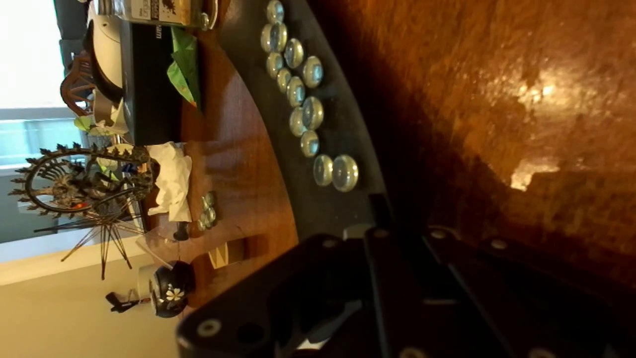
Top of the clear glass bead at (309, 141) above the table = 3.5 cm
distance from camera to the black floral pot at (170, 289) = 60.5 cm
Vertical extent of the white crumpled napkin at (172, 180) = 3.1 cm
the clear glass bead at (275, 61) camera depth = 24.4 cm
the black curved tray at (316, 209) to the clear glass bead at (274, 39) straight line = 11.6 cm
